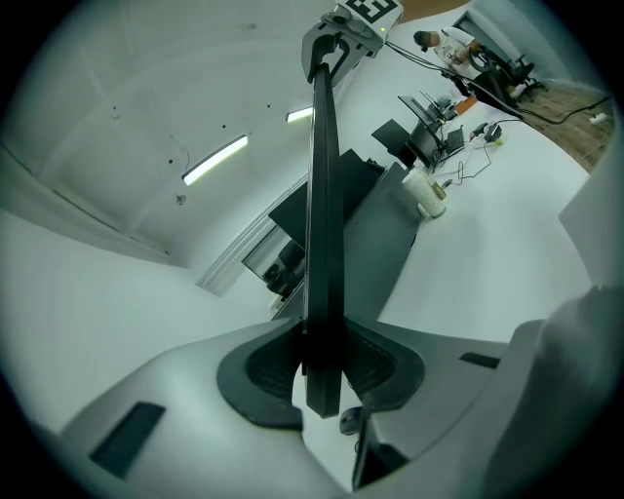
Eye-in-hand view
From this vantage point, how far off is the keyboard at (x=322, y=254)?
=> approx. 9.4 cm
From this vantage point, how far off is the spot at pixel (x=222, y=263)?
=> approx. 266.6 cm
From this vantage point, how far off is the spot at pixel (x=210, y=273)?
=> approx. 251.1 cm
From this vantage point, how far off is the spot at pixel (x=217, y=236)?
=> approx. 278.8 cm
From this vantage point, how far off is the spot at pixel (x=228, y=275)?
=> approx. 286.7 cm
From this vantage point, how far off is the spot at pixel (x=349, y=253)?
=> approx. 39.6 cm
